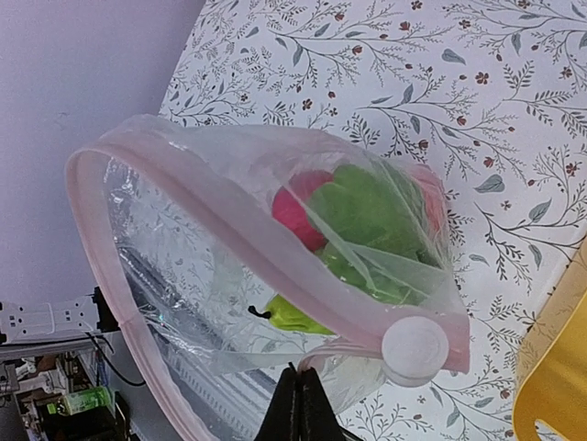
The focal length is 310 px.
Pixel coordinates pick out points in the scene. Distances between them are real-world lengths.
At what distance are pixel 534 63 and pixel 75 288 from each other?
3.253ft

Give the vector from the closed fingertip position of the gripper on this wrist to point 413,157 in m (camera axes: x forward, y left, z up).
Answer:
(0.241, -0.133, 0.122)

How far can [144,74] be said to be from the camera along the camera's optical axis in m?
0.618

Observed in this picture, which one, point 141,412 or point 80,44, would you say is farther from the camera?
point 141,412

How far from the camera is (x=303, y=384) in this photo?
0.263 ft

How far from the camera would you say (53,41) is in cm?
42.3

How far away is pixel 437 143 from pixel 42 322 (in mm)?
625

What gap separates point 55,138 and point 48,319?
370 mm

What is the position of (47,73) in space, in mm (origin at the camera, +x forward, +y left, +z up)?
(442, 496, 289)

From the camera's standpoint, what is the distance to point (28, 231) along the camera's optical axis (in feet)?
1.698

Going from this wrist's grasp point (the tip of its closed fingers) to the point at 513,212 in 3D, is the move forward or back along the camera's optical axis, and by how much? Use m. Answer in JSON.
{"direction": "forward", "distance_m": 0.177}

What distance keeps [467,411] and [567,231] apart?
22.5cm

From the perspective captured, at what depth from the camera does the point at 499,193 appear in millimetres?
279

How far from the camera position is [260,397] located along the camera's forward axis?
43.3cm

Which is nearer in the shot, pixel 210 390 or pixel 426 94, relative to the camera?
pixel 426 94

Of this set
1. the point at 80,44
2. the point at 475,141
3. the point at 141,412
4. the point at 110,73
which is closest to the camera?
the point at 475,141

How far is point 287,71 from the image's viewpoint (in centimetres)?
44.0

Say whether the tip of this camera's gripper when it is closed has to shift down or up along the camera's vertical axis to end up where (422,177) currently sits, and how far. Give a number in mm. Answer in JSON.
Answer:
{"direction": "up", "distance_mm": 95}

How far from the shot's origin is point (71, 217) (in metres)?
0.600

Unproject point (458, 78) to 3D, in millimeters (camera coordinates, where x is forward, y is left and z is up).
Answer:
(305, -190, 163)

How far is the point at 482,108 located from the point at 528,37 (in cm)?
11.9

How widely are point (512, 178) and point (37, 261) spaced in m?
0.884

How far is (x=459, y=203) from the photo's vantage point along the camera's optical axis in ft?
0.994

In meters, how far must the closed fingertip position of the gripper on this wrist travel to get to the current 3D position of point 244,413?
0.457

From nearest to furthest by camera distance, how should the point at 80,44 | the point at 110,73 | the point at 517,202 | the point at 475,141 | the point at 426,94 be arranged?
the point at 517,202, the point at 475,141, the point at 426,94, the point at 80,44, the point at 110,73

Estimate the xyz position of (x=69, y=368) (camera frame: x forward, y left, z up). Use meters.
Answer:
(0.978, 0.955, -0.634)
